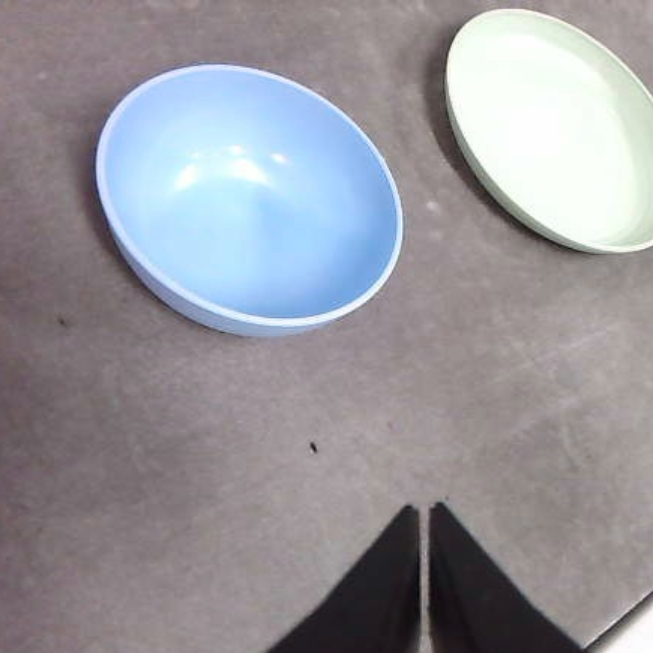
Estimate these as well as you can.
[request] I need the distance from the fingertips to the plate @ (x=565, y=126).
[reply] about 446 millimetres
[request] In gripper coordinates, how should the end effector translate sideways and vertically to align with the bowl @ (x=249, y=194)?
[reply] 93 millimetres to the left and 28 millimetres up
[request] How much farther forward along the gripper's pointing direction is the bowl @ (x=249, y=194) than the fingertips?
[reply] about 259 millimetres
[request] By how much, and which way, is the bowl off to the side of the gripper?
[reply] 93 millimetres to the left
